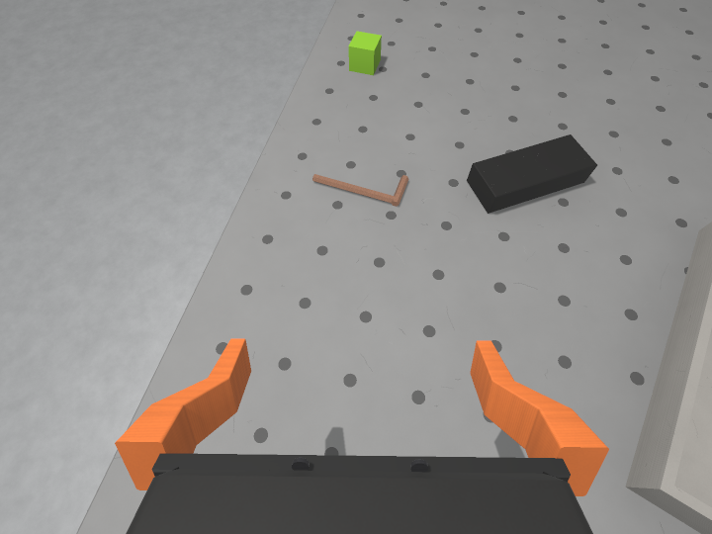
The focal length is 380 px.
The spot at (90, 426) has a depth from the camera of one hundred four centimetres.
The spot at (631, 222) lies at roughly thirty-four centimetres from the camera.
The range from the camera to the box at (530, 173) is thirty-three centimetres.
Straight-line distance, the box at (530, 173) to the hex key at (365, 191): fifteen centimetres.
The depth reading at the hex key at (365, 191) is thirty-five centimetres.
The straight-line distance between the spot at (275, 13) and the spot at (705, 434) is two hundred thirty-two centimetres.
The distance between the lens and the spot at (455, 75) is forty-four centimetres.
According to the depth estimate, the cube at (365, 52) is forty-two centimetres from the camera.
